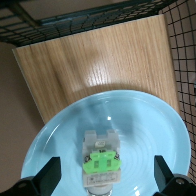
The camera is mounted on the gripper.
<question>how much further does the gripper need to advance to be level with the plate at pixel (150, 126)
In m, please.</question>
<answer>About 0.027 m</answer>
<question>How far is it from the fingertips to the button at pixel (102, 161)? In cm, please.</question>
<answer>About 1.0 cm</answer>
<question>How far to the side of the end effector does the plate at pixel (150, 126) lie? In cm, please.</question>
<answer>Right 4.8 cm</answer>
